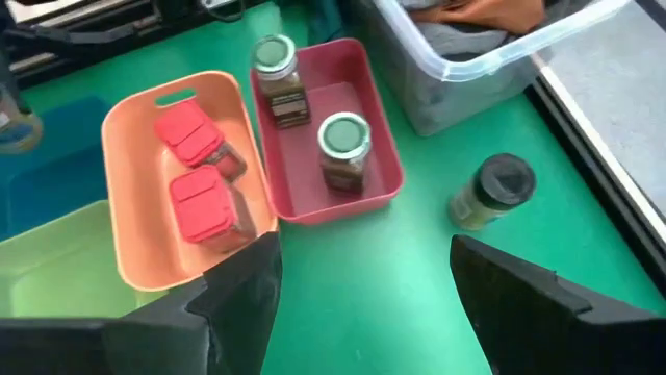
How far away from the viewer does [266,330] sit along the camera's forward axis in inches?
3.51

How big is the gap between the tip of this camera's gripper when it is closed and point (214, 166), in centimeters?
24.3

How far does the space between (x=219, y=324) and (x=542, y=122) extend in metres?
0.44

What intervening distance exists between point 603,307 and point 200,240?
286mm

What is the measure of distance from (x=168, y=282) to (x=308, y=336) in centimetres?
14.7

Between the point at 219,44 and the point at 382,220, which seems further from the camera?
the point at 219,44

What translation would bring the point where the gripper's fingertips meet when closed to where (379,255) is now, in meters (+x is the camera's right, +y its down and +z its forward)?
(0.037, 0.052, 0.252)

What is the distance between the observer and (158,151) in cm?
40.1

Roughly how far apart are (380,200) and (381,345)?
0.14 m

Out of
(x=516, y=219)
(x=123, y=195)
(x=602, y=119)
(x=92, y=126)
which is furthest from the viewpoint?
(x=602, y=119)

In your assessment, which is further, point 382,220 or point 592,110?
point 592,110

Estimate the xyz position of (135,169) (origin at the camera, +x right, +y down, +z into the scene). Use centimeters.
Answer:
(-21.5, -2.2, 36.2)

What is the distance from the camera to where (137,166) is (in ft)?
1.20

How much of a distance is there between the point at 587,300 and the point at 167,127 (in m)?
0.35

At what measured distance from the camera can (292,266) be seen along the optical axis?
1.194 feet

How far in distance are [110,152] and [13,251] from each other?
152 millimetres

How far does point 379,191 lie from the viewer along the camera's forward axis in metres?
0.38

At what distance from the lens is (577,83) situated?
4.595 ft

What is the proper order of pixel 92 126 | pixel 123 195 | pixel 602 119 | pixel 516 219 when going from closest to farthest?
pixel 123 195 < pixel 516 219 < pixel 92 126 < pixel 602 119

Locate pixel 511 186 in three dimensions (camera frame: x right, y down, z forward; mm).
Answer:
(139, -2, 266)

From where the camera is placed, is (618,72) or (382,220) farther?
(618,72)

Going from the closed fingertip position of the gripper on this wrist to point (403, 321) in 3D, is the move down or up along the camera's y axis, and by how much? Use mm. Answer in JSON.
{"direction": "down", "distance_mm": 114}

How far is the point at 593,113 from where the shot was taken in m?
1.35

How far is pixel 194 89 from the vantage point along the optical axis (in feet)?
1.19

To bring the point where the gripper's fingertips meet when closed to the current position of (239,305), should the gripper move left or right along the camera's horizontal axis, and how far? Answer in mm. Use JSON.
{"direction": "left", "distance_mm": 30}

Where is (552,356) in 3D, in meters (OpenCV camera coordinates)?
(0.042, 0.032, 0.064)

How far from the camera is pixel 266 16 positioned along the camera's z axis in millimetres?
475
